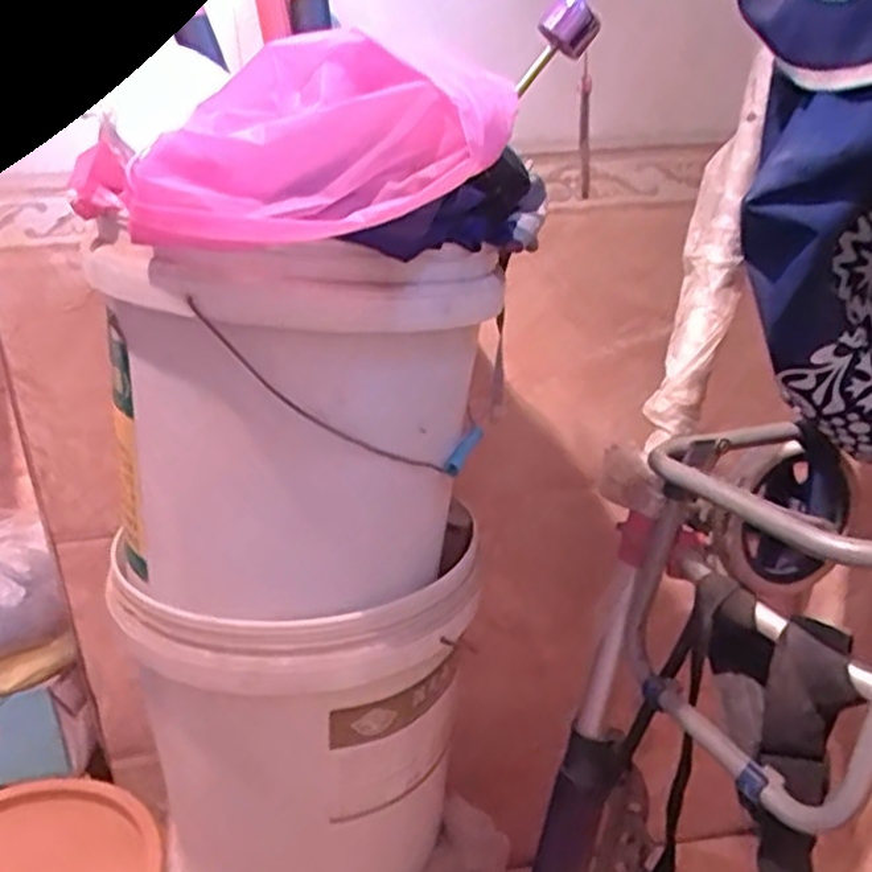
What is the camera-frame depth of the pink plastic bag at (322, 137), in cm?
48.1
